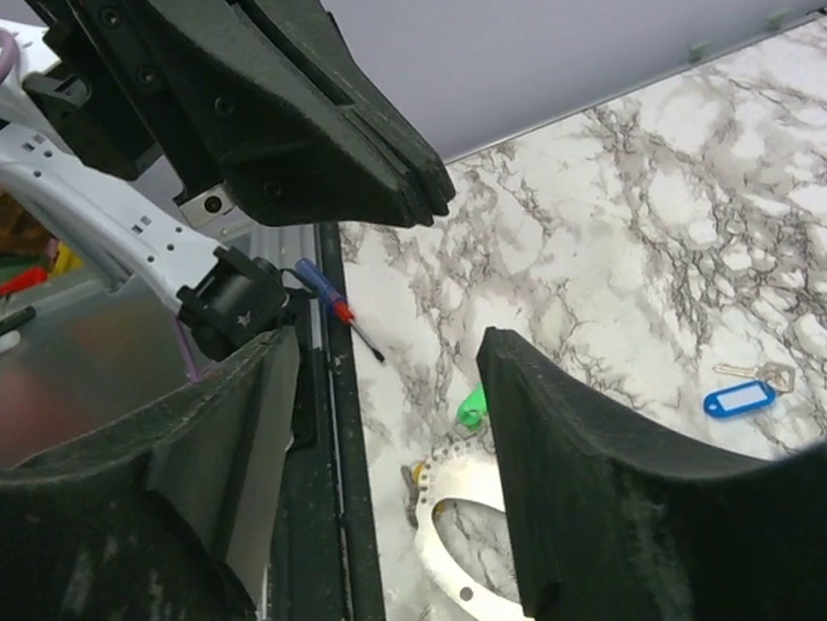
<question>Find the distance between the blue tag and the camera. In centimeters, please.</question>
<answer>About 42.2 centimetres</answer>
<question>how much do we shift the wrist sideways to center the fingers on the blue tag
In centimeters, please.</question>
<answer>Right: 24.8 centimetres</answer>
